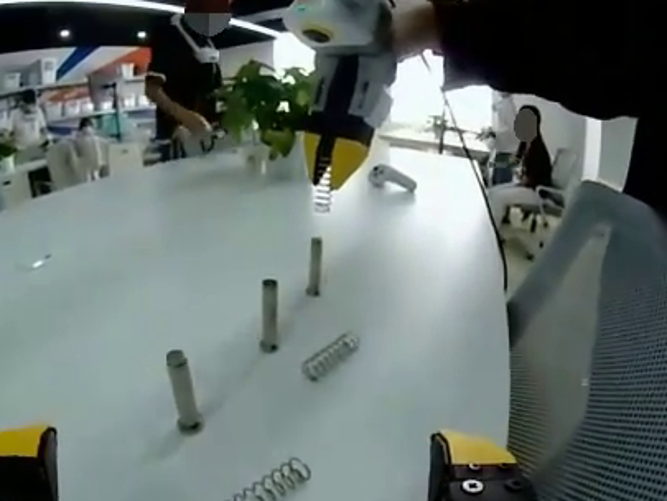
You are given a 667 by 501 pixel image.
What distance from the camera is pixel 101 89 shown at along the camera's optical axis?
3115 mm

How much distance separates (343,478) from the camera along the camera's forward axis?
6.39 inches

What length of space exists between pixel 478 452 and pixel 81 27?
5.630m

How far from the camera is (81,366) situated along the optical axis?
0.691ft

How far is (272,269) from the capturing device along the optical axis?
401 mm

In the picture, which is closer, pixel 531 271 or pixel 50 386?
pixel 50 386

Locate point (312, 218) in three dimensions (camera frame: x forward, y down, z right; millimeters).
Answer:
(598, -55, -36)

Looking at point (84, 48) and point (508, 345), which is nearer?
point (508, 345)

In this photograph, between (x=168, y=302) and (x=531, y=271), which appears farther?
(x=531, y=271)

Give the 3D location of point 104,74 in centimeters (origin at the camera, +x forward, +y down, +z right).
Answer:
(309.7, -217.6, -255.0)

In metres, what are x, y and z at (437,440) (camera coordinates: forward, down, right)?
(0.103, 0.063, 0.039)

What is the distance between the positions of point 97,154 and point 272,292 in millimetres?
2914

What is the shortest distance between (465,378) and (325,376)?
0.111 meters

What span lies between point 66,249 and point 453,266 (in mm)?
568

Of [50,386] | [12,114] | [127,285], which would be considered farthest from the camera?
[12,114]

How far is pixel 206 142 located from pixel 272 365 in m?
1.191

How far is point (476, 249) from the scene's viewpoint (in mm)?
510

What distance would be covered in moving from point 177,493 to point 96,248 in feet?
1.409

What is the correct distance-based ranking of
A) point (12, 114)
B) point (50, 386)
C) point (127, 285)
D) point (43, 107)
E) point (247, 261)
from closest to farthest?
point (50, 386), point (127, 285), point (247, 261), point (12, 114), point (43, 107)

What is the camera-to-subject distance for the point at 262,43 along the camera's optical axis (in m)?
5.481

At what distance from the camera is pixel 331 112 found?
305mm

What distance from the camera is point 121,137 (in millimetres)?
3379

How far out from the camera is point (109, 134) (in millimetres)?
3365
